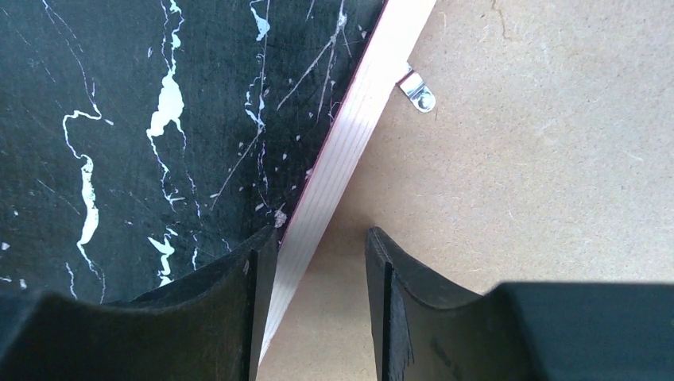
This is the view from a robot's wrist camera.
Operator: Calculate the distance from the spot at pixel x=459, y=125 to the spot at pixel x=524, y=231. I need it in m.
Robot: 0.057m.
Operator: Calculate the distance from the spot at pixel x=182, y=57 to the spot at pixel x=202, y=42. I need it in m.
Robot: 0.010m.
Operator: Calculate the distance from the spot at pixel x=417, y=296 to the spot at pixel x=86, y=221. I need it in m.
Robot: 0.169m.
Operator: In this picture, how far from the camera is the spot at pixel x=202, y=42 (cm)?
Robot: 13.5cm.
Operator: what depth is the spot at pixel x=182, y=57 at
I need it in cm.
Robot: 13.7cm.
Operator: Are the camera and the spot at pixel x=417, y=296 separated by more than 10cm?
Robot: No.
